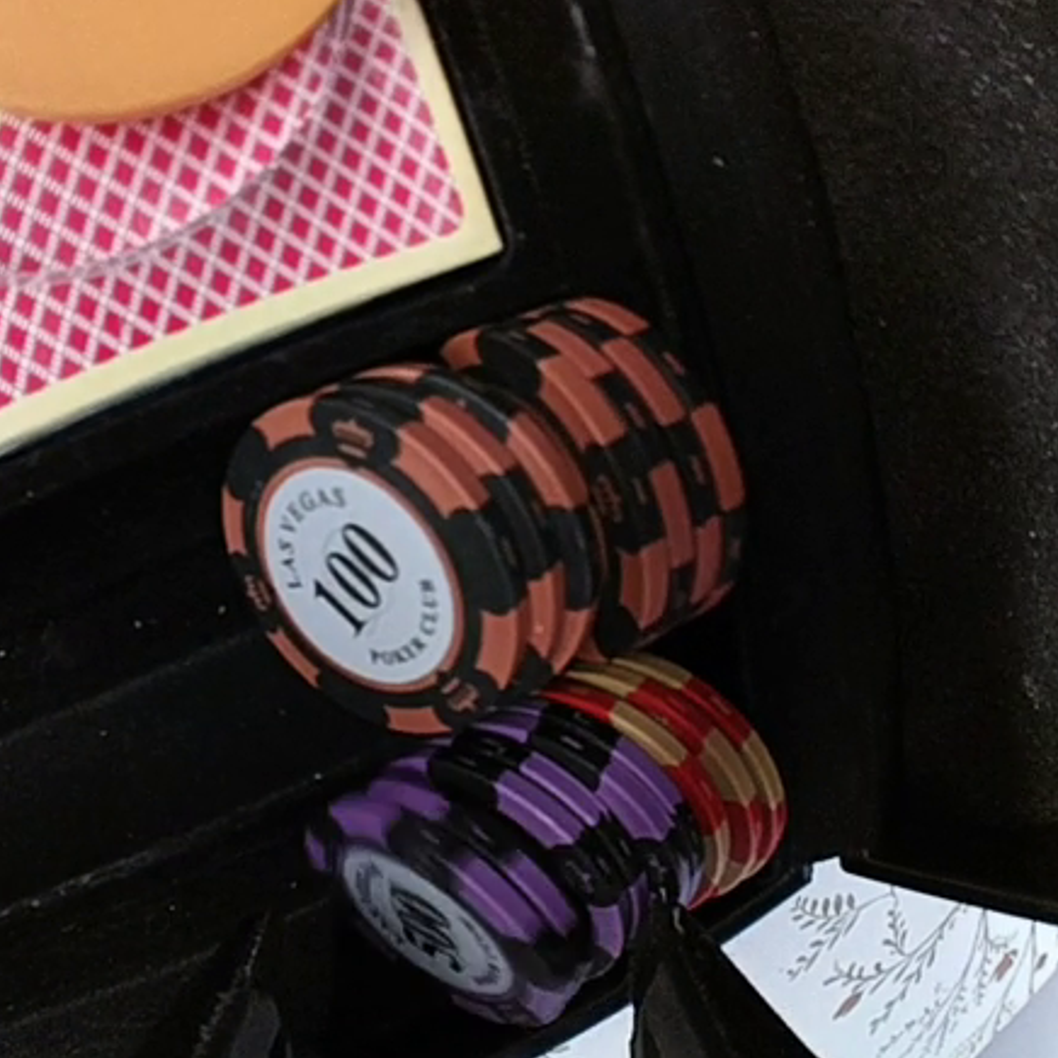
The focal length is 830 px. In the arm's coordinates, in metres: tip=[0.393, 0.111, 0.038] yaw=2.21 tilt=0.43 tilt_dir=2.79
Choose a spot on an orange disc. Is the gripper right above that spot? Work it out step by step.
Orange disc: pixel (47, 32)
Where the gripper would land: (464, 947)
Offset right in the image ≈ -0.037 m
Offset up in the image ≈ 0.100 m
Image right, in the arm's axes = (cos(yaw), sin(yaw)) = (cos(2.21), sin(2.21)) = (-0.597, 0.803)
Image up, in the arm's axes = (-sin(yaw), cos(yaw)) = (-0.803, -0.597)
Move = offset right · image right + offset up · image up = -0.037 · (-0.597, 0.803) + 0.100 · (-0.803, -0.597) = (-0.058, -0.089) m
Target = tip + move = (0.393, 0.111) + (-0.058, -0.089) = (0.335, 0.022) m
Distance to move = √((-0.058)² + (-0.089)²) = 0.106 m
Lined up (within 0.02 m)? 0.106 ≥ 0.02, so no
